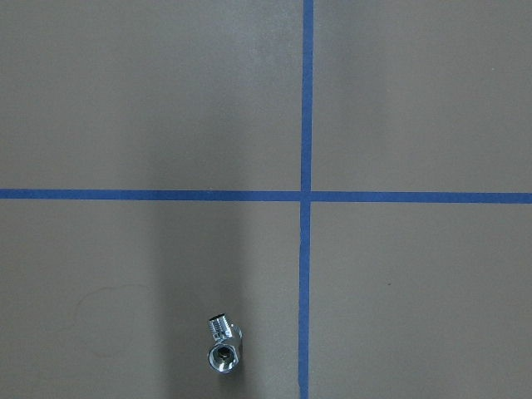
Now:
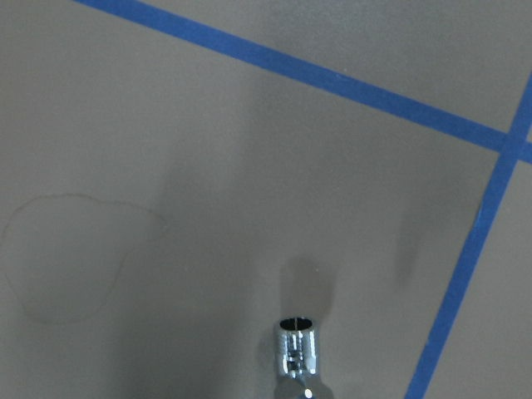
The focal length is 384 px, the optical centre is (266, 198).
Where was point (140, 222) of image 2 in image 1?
[137, 292]
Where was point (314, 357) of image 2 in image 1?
[229, 329]
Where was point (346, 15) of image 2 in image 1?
[202, 163]
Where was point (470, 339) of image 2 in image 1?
[323, 299]
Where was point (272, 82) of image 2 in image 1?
[178, 205]
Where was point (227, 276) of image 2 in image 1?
[187, 305]
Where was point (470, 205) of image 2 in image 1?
[295, 231]
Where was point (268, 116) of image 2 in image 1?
[182, 221]
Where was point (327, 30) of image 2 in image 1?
[196, 173]
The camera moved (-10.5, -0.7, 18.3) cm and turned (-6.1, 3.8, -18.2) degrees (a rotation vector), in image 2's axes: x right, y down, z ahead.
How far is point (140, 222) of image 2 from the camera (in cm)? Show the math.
Match in image 1: (137, 292)
Lens distortion: small
Corrected for the turn = (137, 292) rotated by (6.1, -3.8, 18.2) degrees = (93, 203)
Shift in x = 93 - 140 = -47 px
Pixels from centre = 93 - 266 = -173 px
Depth = (focal length * move right - pixels from centre * move ahead) / shift = (384 * (-10.5) - (-173) * 18.3) / (-47) = (-4032 - (-3165.9)) / (-47) = -866.1 / (-47) = 18.4 cm
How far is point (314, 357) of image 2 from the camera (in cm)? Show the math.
Match in image 1: (229, 329)
Lens distortion: small
Corrected for the turn = (229, 329) rotated by (6.1, -3.8, 18.2) degrees = (173, 265)
Shift in x = 173 - 314 = -141 px
Pixels from centre = 173 - 266 = -93 px
Depth = (focal length * move right - pixels from centre * move ahead) / shift = (384 * (-10.5) - (-93) * 18.3) / (-141) = (-4032 - (-1701.9)) / (-141) = -2330.1 / (-141) = 16.5 cm
